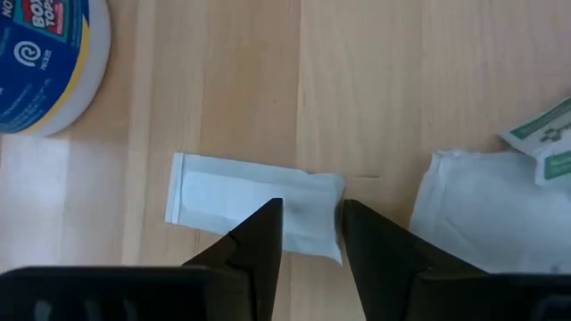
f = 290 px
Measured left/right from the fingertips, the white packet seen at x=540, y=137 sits 62 millimeters to the right.
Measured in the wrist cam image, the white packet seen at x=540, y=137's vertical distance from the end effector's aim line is 34 millimeters up.
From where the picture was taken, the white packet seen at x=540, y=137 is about 81 millimeters away.
